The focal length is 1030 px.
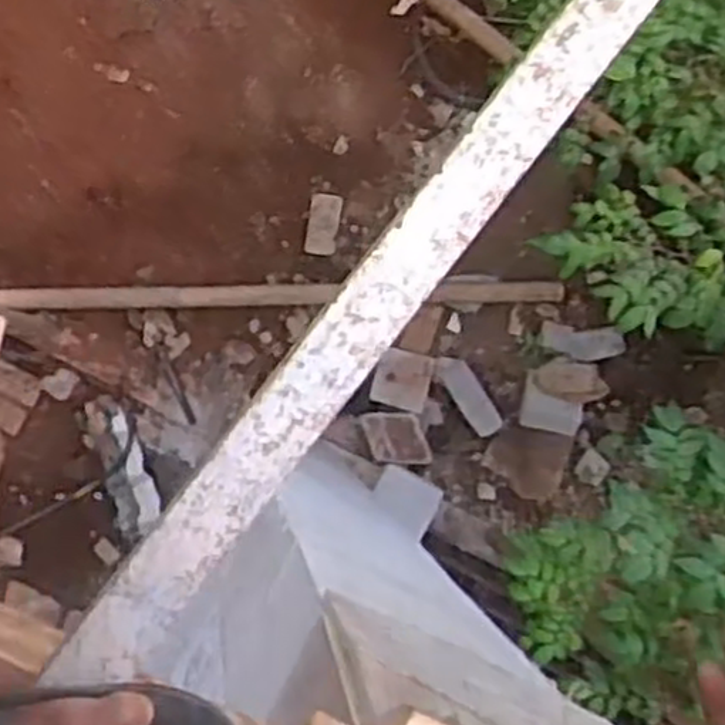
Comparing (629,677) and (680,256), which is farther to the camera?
(629,677)

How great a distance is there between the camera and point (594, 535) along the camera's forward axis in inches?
75.99

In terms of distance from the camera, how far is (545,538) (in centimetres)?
199.2

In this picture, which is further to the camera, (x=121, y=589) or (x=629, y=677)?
(x=629, y=677)

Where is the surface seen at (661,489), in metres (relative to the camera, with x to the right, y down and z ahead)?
(0.533, 0.222, 1.901)

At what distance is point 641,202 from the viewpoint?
5.089 feet

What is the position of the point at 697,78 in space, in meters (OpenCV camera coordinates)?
(0.575, -0.488, 1.751)

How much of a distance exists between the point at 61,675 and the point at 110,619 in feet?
0.11

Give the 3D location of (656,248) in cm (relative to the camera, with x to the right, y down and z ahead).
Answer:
(45.4, -17.9, 160.4)

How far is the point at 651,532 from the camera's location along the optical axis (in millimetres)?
1850

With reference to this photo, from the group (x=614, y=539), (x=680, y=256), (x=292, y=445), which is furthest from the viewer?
(x=614, y=539)

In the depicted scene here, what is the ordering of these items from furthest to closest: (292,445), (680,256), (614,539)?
(614,539) → (680,256) → (292,445)

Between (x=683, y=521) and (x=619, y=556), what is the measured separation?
134 millimetres

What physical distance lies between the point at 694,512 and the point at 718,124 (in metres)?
0.67

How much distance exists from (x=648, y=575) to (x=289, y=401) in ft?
5.11

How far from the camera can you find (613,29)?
0.50 metres

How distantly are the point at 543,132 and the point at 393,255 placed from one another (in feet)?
0.31

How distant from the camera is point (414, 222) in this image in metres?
0.50

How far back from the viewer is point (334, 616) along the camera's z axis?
2.919 feet

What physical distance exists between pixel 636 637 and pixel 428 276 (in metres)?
1.67

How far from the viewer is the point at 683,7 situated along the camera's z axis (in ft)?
5.70

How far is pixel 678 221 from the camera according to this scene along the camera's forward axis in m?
1.62
